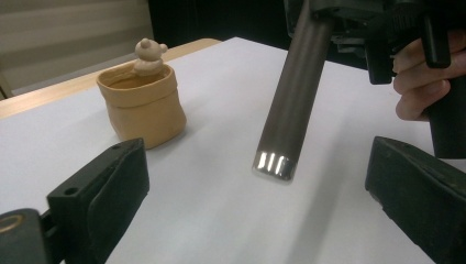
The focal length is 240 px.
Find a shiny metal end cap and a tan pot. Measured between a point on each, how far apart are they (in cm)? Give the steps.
Shiny metal end cap: pixel (274, 165), depth: about 9.6 cm
Tan pot: pixel (146, 113), depth: about 24.2 cm
Difference in the image plane: about 10.9 cm
Depth difference = 24.2 - 9.6 = 14.6 cm
Distance = sqrt(difference in the image plane^2 + depth difference^2) = sqrt(10.9^2 + 14.6^2) = 18.2 cm
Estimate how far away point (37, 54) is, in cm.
118.3
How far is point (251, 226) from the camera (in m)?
0.202
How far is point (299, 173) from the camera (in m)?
0.254
